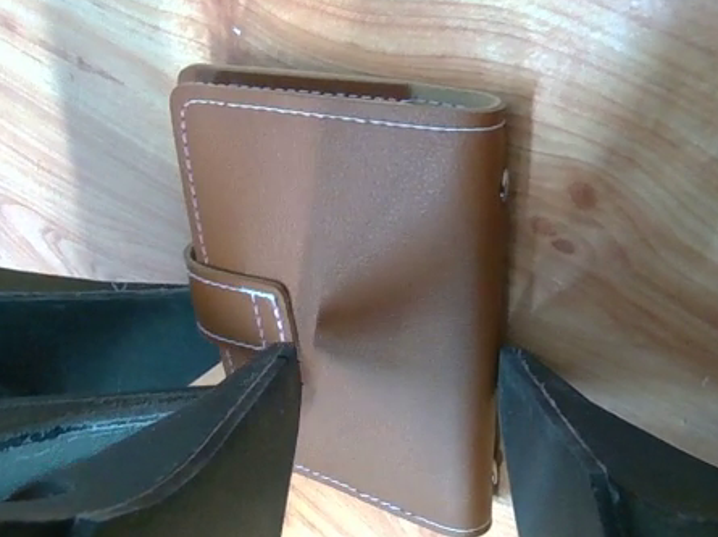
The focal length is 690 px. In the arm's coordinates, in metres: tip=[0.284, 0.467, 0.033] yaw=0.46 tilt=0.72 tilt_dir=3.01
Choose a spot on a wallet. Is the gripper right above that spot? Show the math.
Wallet: pixel (344, 170)
Going straight down, the gripper lands at: (383, 357)
Error right in the picture ≈ -0.006 m
Error up in the picture ≈ 0.042 m
Picture right, in the arm's axes = (cos(yaw), sin(yaw)) = (cos(0.46), sin(0.46)) = (0.896, 0.444)
Picture up, in the arm's axes = (-sin(yaw), cos(yaw)) = (-0.444, 0.896)
Move = error right × picture right + error up × picture up = -0.006 × (0.896, 0.444) + 0.042 × (-0.444, 0.896) = (-0.024, 0.035) m
New position = tip + move = (0.284, 0.467) + (-0.024, 0.035) = (0.260, 0.502) m
Distance to move = √((-0.024)² + 0.035²) = 0.042 m
Lined up (within 0.02 m)? 0.042 ≥ 0.02, so no
